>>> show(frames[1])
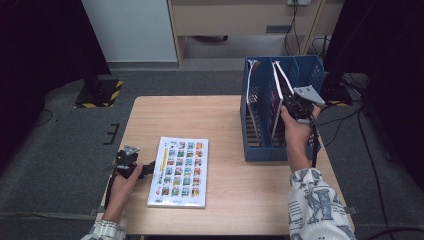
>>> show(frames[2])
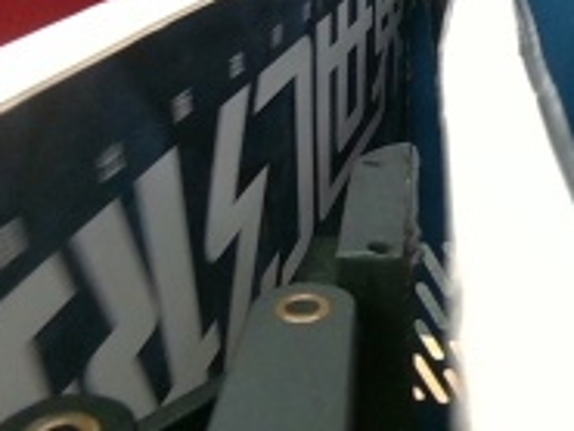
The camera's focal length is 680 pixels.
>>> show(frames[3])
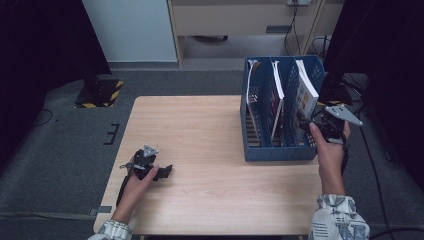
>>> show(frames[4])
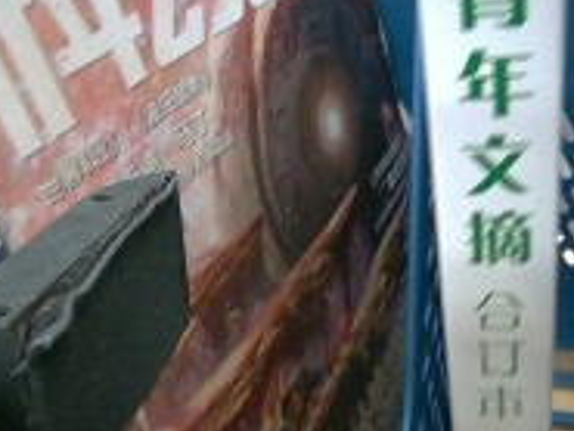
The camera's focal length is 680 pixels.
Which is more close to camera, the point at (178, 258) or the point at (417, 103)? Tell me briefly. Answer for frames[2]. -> The nearer one is the point at (178, 258).
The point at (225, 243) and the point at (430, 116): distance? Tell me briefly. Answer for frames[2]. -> My estimate is 13.5 centimeters.
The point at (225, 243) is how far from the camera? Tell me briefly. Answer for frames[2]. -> Somewhere near 9.2 centimeters.
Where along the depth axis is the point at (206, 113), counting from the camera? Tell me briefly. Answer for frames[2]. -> Estimated at 8.1 centimeters.
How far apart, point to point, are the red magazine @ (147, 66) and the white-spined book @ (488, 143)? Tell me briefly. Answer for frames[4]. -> Somewhere around 9.7 centimeters.
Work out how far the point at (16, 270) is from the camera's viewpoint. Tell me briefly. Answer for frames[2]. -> 5.0 centimeters.
